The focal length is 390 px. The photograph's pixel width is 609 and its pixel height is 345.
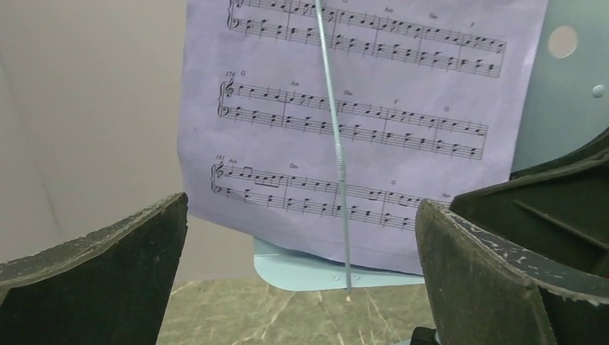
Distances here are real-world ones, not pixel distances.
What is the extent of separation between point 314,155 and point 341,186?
2.7cm

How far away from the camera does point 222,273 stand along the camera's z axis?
2.808 feet

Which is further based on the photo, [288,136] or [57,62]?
[57,62]

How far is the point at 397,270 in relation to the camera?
0.257m

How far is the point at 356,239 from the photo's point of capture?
0.257 m

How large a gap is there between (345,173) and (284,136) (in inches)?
1.77

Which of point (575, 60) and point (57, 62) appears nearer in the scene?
point (575, 60)

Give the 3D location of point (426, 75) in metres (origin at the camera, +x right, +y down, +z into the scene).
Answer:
(0.075, -0.059, 0.235)

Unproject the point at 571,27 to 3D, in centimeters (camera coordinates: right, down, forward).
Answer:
(16.7, -9.0, 23.3)

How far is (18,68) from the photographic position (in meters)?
0.603

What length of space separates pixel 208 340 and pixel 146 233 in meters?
0.684

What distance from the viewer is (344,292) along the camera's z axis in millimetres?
833

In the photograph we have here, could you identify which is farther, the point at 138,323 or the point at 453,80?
the point at 453,80

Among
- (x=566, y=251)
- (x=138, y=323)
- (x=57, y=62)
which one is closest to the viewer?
(x=138, y=323)

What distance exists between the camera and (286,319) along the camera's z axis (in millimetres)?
769

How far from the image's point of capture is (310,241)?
10.30 inches

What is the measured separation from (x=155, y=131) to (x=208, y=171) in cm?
48.5

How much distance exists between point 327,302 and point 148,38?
592mm

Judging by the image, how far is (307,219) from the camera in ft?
0.847

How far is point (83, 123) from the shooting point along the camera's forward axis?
660 mm

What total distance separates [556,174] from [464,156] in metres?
0.058

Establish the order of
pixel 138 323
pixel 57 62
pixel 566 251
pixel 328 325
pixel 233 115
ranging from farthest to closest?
pixel 328 325 → pixel 57 62 → pixel 233 115 → pixel 566 251 → pixel 138 323

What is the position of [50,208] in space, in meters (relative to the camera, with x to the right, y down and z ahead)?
(-0.458, 0.065, 0.716)
